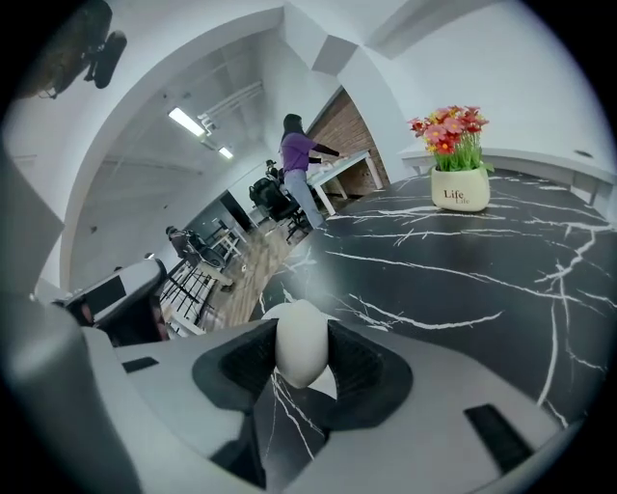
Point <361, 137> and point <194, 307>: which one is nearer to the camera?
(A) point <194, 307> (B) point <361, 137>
(B) point <361, 137>
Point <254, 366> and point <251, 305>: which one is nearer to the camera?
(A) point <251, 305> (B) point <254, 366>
(B) point <254, 366>
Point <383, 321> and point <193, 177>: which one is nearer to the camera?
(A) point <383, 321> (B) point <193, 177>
(A) point <383, 321>
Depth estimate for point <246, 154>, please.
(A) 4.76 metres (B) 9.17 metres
(A) 4.76 metres
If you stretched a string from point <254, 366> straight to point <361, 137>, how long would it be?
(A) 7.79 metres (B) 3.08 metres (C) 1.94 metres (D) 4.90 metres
(C) 1.94 metres
